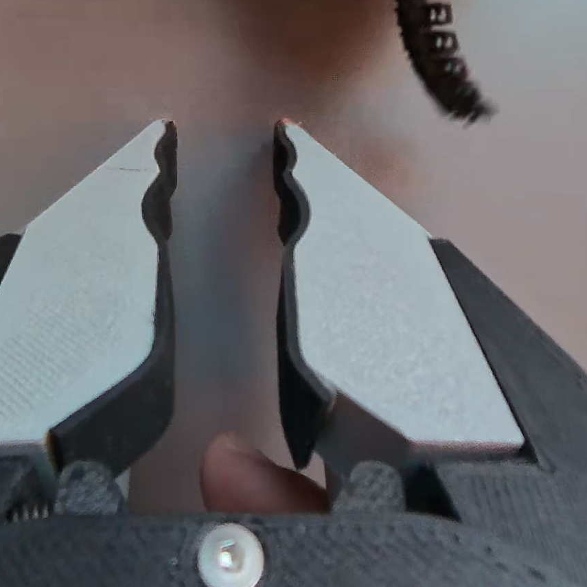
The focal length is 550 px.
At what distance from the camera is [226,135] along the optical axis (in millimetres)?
152

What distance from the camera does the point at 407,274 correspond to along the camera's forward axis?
9.1 cm

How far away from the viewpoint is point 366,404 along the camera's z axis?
0.240 ft

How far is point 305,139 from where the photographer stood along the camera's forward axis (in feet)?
0.394

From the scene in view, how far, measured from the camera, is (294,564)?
0.184 ft

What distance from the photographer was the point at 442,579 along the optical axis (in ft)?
0.187

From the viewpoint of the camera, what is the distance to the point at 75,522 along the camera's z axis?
56mm

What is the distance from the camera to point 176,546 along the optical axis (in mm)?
56
